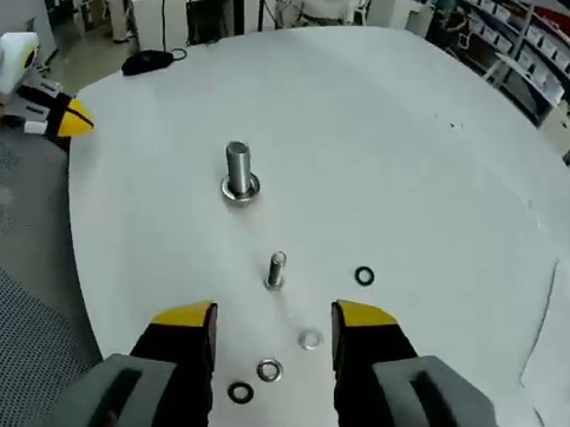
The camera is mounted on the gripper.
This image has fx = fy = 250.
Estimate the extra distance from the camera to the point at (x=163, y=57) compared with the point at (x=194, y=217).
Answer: About 0.152 meters.
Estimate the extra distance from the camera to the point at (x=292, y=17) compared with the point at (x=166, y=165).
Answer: About 1.412 meters.
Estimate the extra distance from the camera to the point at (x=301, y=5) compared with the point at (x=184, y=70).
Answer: About 1.180 meters.
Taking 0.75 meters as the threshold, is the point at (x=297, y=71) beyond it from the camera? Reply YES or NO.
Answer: NO
